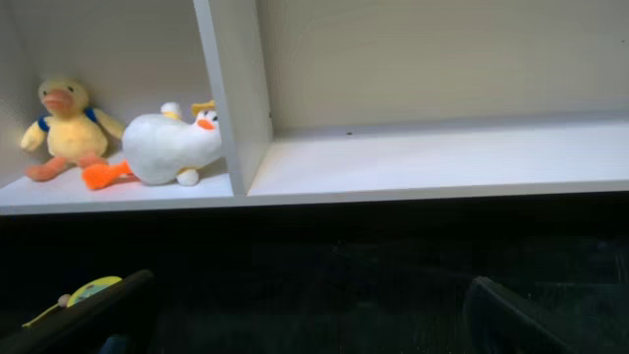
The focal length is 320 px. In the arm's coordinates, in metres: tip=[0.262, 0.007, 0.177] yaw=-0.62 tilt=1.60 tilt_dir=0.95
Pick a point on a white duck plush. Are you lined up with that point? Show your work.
White duck plush: at (171, 147)
Spot straight below the gripper: below the picture
Gap right in the picture ≈ -0.153 m
Gap up in the picture ≈ 0.228 m
Picture right, in the arm's axes = (cos(yaw), sin(yaw)) = (cos(-0.62), sin(-0.62)) = (0.814, -0.581)
Picture up, in the arm's axes = (-sin(yaw), cos(yaw)) = (0.581, 0.814)
Move = gap right * picture right + gap up * picture up = -0.153 * (0.814, -0.581) + 0.228 * (0.581, 0.814) = (0.008, 0.274) m
Goal = tip + move = (0.262, 0.007) + (0.008, 0.274) = (0.270, 0.281) m
Length of the move = sqrt(0.008^2 + 0.274^2) = 0.274 m
Lined up (within 0.02 m)? 0.274 >= 0.02, so no
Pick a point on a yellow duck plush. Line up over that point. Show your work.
Yellow duck plush: at (73, 123)
Spot straight below the gripper: below the picture
Gap right in the picture ≈ -0.316 m
Gap up in the picture ≈ 0.314 m
Picture right, in the arm's axes = (cos(yaw), sin(yaw)) = (cos(-0.62), sin(-0.62)) = (0.814, -0.581)
Picture up, in the arm's axes = (-sin(yaw), cos(yaw)) = (0.581, 0.814)
Move = gap right * picture right + gap up * picture up = -0.316 * (0.814, -0.581) + 0.314 * (0.581, 0.814) = (-0.075, 0.439) m
Goal = tip + move = (0.262, 0.007) + (-0.075, 0.439) = (0.187, 0.446) m
Length of the move = sqrt((-0.075)^2 + 0.439^2) = 0.445 m
Lined up to begin with (within 0.02 m)? 0.445 >= 0.02, so no
